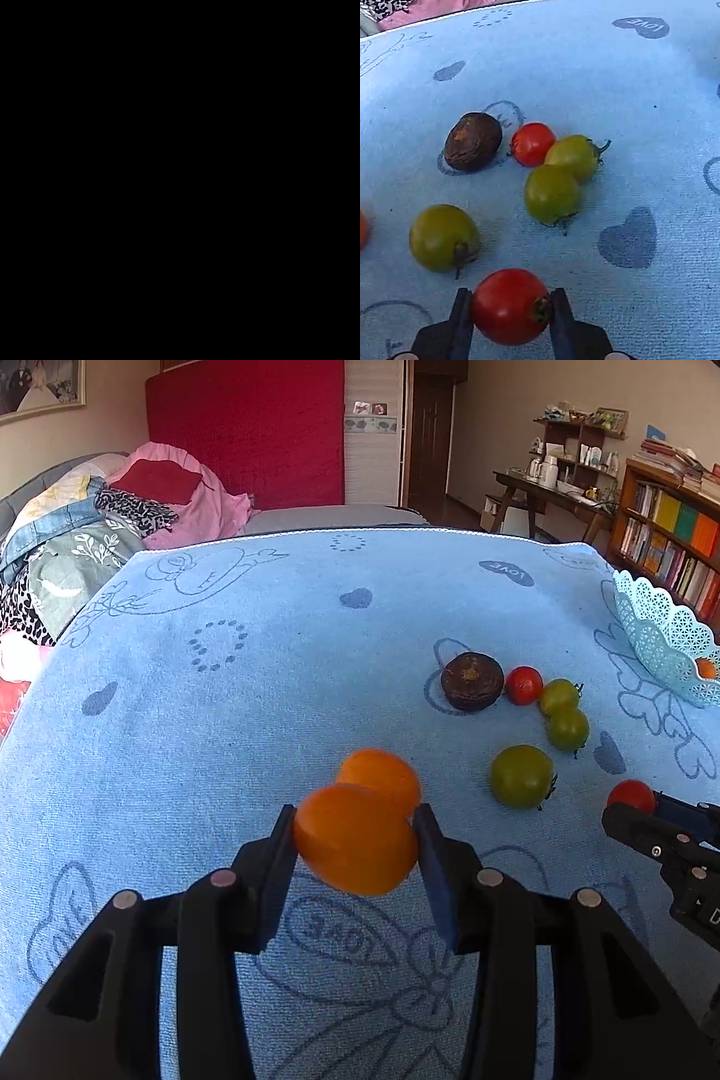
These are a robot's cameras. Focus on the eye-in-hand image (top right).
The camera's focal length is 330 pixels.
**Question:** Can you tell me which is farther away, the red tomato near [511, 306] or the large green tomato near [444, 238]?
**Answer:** The large green tomato.

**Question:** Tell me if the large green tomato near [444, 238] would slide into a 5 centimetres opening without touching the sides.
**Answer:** Yes.

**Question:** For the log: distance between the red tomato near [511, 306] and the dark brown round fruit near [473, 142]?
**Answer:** Approx. 12.2 centimetres.

